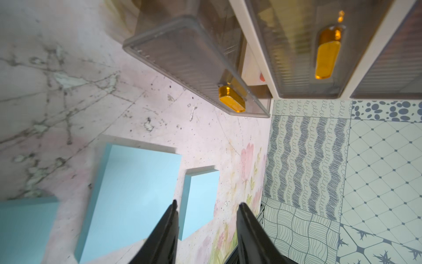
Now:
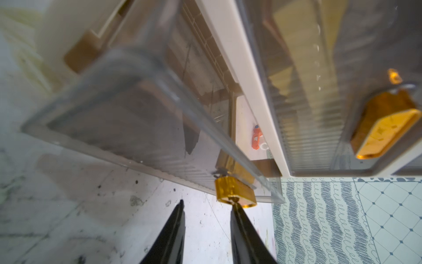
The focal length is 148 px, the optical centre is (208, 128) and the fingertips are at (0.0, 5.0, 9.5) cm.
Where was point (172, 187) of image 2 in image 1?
[191, 95]
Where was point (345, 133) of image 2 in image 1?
[312, 59]
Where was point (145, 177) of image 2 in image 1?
[174, 85]
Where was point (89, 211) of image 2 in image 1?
[148, 97]
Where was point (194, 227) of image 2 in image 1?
[204, 125]
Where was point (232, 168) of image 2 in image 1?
[230, 81]
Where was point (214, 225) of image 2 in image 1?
[218, 128]
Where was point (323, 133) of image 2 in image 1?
[298, 58]
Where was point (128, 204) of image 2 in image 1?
[167, 98]
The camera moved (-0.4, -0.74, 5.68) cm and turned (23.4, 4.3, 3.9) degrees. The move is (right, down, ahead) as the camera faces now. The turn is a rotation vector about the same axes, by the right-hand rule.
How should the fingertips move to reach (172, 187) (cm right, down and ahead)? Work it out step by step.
Match in image 1: (191, 95)
Lens distortion: small, but non-square pixels can throw off triangulation
Depth ~ 13.0 cm
Right of the camera ~ -3.1 cm
Down from the camera ~ 4.8 cm
Offset = (right, down, depth) - fingertips = (-3.1, 4.8, 13.0) - (0.0, 5.0, 9.5) = (-3.1, -0.2, 3.5) cm
Between the fingers? no
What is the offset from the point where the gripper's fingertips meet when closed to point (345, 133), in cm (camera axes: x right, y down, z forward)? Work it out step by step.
Match in image 1: (312, 59)
Lens distortion: small
Corrected for the turn = (312, 59) rotated by (-23.4, -4.3, -3.9) degrees = (285, 120)
Parallax in x = 285 - 345 = -60 px
Pixels from centre = 285 - 208 = 77 px
Depth = (focal length * move right - pixels from centre * move ahead) / parallax = (148 * (-0.4) - 77 * 5.68) / (-60) = (-59.2 - 437.36) / (-60) = -496.56 / (-60) = 8.3 cm
Right of the camera = (x - centre x) * depth / focal length = (345 - 208) * 8.3 / 148 = 7.7 cm
Down from the camera = (y - centre y) * depth / focal length = (133 - 128) * 8.3 / 148 = 0.3 cm
Offset = (right, down, depth) - fingertips = (7.7, 0.3, 8.3) - (0.0, 5.0, 9.5) = (7.7, -4.7, -1.2) cm
Between the fingers? no
